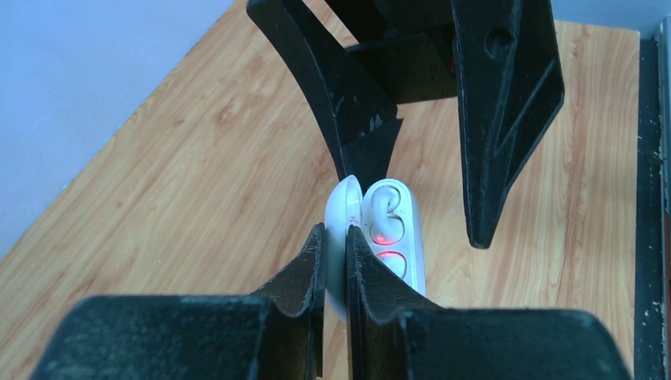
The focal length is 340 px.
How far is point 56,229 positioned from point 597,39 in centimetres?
84.0

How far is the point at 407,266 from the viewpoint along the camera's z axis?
5.74 inches

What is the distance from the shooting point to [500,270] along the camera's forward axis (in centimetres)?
37.1

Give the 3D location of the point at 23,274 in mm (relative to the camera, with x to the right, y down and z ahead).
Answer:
(-395, 100, 420)

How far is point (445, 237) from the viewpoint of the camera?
0.395 metres

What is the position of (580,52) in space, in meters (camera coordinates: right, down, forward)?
(0.370, -0.218, 0.524)

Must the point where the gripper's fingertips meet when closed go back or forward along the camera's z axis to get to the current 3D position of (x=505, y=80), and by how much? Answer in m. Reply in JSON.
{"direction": "back", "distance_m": 0.036}

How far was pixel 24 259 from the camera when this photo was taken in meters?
0.431

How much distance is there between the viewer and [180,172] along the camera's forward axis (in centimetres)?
47.8

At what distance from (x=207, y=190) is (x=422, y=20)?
38.8 cm

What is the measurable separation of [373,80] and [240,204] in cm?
30.9

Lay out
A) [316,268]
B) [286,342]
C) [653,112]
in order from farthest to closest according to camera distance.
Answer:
1. [653,112]
2. [316,268]
3. [286,342]

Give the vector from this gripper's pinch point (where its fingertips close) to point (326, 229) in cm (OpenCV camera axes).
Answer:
(-0.5, -0.3, -1.1)

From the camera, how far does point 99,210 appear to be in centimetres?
45.8

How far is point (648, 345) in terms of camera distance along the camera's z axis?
1.068 ft

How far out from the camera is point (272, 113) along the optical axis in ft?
1.699

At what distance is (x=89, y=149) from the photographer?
49.8 cm

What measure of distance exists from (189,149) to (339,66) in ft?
1.324

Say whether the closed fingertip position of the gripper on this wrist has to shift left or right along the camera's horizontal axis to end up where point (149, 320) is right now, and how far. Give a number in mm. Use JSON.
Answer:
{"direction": "left", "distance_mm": 17}

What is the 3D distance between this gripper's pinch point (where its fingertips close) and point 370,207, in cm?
2.0

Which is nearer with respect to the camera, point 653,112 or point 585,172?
point 585,172

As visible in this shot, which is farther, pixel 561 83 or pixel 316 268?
pixel 561 83

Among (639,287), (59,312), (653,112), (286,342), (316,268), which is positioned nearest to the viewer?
(286,342)

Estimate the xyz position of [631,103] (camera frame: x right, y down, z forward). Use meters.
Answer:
(0.400, -0.124, 0.466)

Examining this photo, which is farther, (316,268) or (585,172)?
(585,172)

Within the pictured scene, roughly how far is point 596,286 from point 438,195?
188 millimetres

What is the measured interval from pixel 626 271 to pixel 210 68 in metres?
0.645
